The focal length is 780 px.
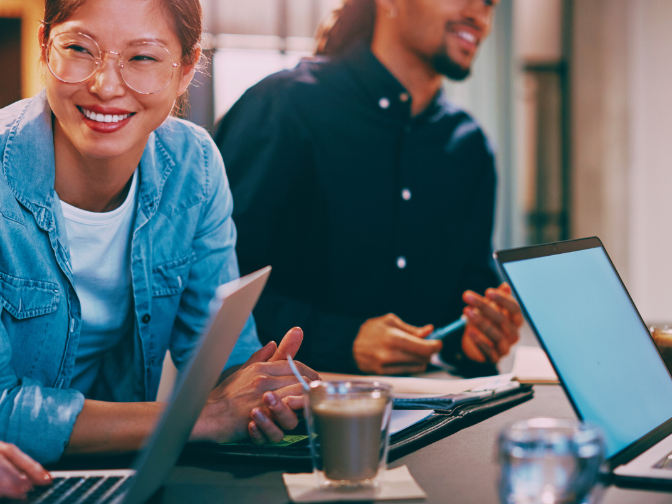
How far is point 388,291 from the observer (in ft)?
6.69

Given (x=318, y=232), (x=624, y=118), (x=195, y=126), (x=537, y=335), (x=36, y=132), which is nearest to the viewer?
(x=537, y=335)

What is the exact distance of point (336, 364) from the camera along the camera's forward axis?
1560mm

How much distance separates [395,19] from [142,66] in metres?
1.19

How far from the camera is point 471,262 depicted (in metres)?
2.06

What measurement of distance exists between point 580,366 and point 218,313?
40 cm

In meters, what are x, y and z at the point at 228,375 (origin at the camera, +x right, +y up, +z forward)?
(-0.15, -0.17, 1.10)

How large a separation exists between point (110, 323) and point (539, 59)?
4.32 meters

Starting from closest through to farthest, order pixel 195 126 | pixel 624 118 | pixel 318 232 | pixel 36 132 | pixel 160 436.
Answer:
1. pixel 160 436
2. pixel 36 132
3. pixel 195 126
4. pixel 318 232
5. pixel 624 118

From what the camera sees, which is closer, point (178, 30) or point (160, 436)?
point (160, 436)

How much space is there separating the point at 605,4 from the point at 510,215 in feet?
4.57

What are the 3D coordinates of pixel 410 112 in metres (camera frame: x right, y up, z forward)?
(0.20, 0.38, 2.09)

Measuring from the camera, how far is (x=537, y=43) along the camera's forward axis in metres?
4.97

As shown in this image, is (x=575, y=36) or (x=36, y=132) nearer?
(x=36, y=132)

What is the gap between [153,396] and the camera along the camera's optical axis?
4.13ft

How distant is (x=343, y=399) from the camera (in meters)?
0.70

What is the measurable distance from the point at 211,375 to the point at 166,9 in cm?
66

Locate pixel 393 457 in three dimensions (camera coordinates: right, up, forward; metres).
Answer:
(0.06, -0.22, 0.82)

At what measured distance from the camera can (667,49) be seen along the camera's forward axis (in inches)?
174

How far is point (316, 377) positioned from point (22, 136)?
53 cm

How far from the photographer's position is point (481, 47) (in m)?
4.48

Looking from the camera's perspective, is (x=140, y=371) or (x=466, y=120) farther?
(x=466, y=120)

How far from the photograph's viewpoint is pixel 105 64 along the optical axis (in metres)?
1.10
